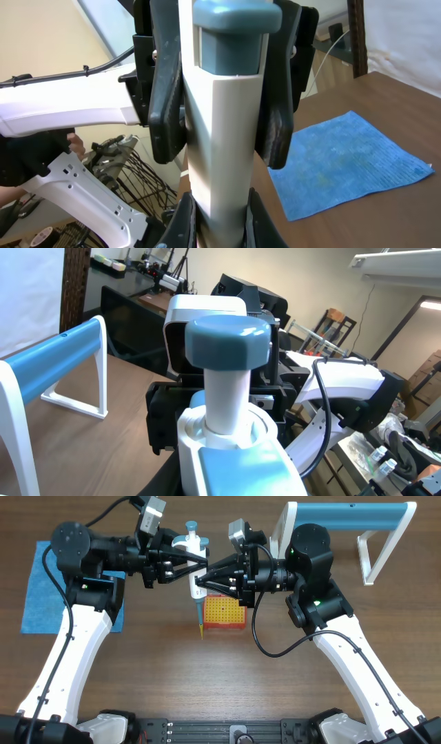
Depth-wise, which is further back, the pipette at x=220, y=138 or the surface at x=393, y=110? -> The surface at x=393, y=110.
distance from camera to the surface at x=351, y=100 in metres? No need to be exact. -> 0.76 m.
Is the surface at x=47, y=197 nearer to the point the photo was taken from than the surface at x=417, y=10? (yes/no) -> Yes.
